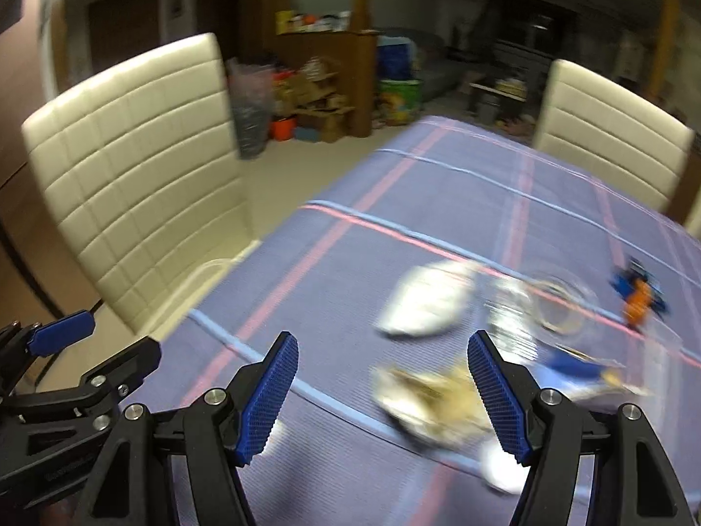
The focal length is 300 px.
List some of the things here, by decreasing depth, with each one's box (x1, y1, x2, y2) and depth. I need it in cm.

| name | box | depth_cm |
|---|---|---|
| orange bucket | [271, 118, 296, 141] | 209.2 |
| cardboard box | [327, 94, 348, 109] | 199.7 |
| white round object | [375, 261, 478, 337] | 20.6 |
| white round object | [260, 419, 286, 456] | 15.2 |
| crumpled gold wrapper | [373, 358, 492, 449] | 15.2 |
| white round object | [480, 438, 529, 494] | 14.1 |

